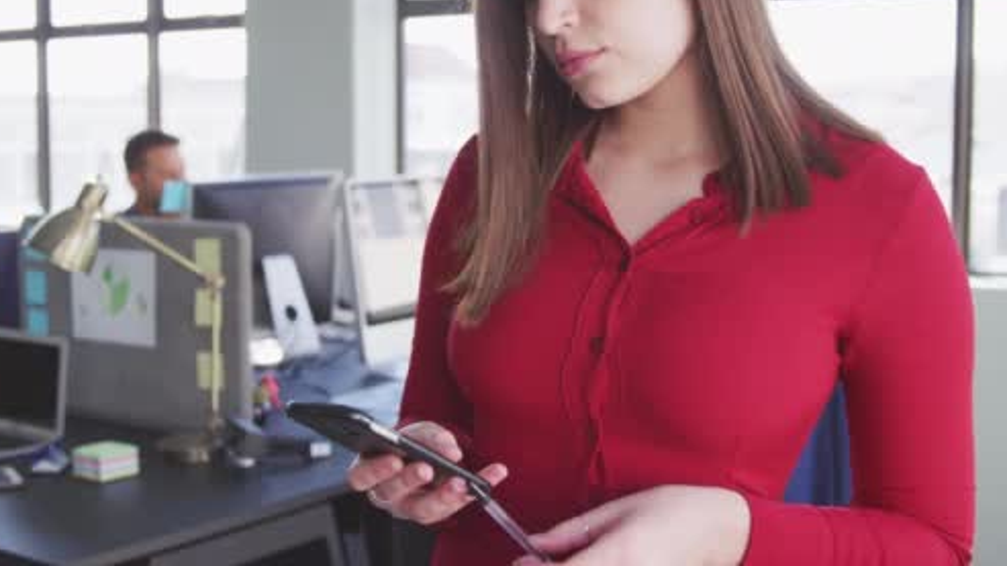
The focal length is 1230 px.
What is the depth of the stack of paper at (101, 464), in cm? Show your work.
Opposite edges: (70, 463), (140, 460)
True size ≈ 12.5 cm
Size in the image = √((140 - 70)² + (463 - 460)²) = 70 px
Depth = focal length × true size / size in the image = 1230 × 12.5 / 70 = 219.6 cm
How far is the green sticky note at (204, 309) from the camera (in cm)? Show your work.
Opposite edges: (203, 287), (202, 327)
True size ≈ 8.1 cm
Size in the image = √((203 - 202)² + (327 - 287)²) = 40 px
Depth = focal length × true size / size in the image = 1230 × 8.1 / 40 = 249.1 cm
